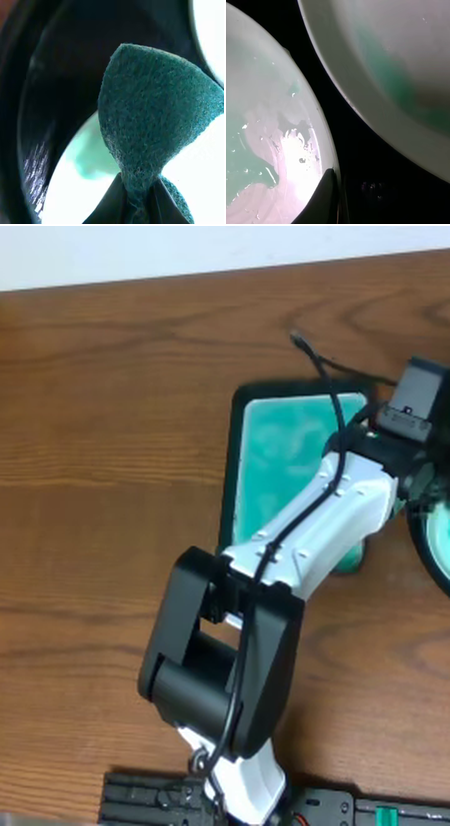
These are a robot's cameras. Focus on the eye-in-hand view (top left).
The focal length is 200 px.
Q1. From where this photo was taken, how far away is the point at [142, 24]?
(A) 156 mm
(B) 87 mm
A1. A

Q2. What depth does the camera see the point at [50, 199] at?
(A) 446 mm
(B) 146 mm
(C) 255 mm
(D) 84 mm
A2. B

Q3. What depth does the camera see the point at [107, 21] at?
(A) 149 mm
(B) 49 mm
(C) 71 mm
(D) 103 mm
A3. A

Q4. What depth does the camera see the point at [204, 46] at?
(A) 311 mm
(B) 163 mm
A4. B

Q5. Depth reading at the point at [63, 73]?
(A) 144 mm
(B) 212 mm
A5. A

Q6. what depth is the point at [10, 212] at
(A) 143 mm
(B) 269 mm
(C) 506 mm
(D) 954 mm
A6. A

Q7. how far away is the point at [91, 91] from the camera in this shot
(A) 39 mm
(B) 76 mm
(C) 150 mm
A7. C

